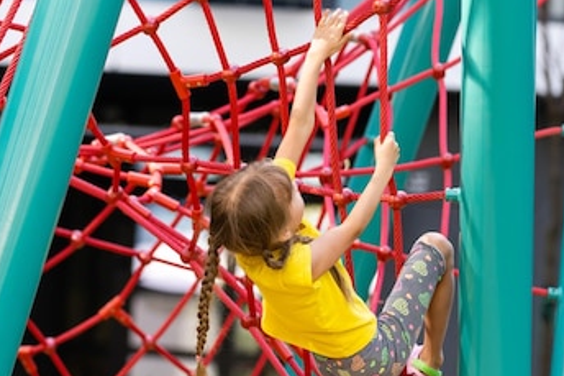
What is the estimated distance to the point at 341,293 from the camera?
17.8ft

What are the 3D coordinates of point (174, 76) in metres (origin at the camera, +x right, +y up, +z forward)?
(-0.24, 0.25, 6.50)

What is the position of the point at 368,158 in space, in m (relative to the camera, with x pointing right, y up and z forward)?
(0.26, 0.09, 8.80)

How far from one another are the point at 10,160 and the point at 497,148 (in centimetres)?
90

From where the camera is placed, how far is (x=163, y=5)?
60.9 feet

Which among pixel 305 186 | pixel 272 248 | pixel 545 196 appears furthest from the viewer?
pixel 545 196

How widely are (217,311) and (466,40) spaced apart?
1496 centimetres

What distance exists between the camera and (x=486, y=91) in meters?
5.45

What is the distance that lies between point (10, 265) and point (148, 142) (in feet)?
11.6

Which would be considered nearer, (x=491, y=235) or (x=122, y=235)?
(x=491, y=235)

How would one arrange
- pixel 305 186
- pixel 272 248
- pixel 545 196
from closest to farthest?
pixel 272 248, pixel 305 186, pixel 545 196

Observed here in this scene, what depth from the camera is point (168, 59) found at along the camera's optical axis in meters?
6.86

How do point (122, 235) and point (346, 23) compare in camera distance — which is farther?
point (122, 235)

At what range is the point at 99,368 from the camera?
816 inches

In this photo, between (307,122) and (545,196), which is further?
(545,196)

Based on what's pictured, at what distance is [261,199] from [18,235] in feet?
1.45

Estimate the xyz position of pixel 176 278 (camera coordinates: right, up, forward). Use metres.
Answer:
(-0.74, -0.63, 20.63)

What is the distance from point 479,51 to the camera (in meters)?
5.49

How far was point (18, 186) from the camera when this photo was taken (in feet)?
17.0

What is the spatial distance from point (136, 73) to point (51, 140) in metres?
13.7

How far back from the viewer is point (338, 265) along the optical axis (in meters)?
5.50

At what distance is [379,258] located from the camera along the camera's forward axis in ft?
23.1

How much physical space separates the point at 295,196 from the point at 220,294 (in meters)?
2.55
